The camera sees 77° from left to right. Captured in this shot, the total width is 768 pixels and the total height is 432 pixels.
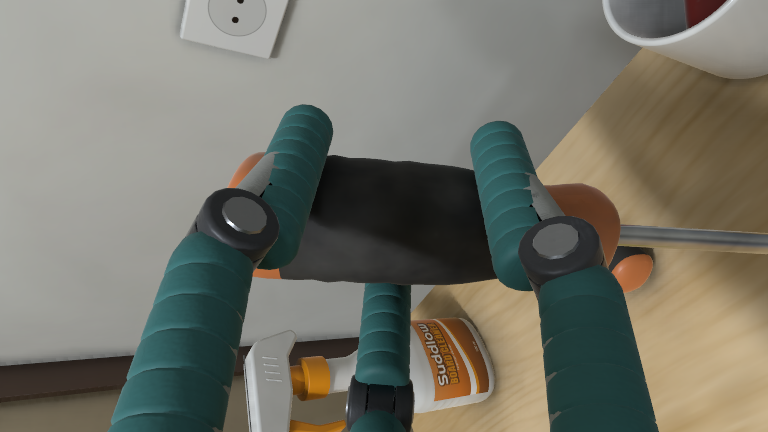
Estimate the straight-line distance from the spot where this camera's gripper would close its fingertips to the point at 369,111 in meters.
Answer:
0.469

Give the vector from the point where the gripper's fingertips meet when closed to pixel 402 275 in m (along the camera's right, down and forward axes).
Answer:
(0.001, 0.019, -0.005)

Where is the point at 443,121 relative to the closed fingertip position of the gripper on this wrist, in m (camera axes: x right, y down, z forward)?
(0.075, -0.120, 0.505)

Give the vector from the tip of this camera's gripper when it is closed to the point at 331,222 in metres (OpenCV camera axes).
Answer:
(-0.016, 0.005, -0.014)

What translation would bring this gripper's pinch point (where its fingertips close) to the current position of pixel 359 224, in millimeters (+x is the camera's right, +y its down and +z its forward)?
(-9, 5, -13)

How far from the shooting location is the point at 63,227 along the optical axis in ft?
1.877

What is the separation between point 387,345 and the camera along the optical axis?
0.403 ft

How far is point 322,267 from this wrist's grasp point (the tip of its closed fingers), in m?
0.026

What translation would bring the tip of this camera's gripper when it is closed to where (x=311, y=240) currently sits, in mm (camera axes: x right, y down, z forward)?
(-21, 9, -12)

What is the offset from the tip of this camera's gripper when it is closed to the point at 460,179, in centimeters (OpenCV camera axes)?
(1.6, -0.6, -0.5)

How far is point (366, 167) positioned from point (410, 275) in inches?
1.18

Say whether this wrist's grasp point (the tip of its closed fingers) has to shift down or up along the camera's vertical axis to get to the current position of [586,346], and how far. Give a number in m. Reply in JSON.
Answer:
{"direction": "down", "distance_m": 0.022}

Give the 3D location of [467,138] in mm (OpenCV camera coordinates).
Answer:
(116, -108, 676)

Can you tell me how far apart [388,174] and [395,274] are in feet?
0.084

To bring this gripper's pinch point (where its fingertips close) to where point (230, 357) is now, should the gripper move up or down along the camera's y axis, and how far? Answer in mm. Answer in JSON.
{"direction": "down", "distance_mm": 24}

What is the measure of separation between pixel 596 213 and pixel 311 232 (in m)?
0.072

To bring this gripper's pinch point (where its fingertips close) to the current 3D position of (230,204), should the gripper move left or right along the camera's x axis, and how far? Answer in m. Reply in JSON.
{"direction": "left", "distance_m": 0.030}

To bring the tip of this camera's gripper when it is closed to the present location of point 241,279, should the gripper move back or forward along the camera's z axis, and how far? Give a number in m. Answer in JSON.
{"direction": "back", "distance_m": 0.051}

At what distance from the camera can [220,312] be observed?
72mm

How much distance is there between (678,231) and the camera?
0.136m
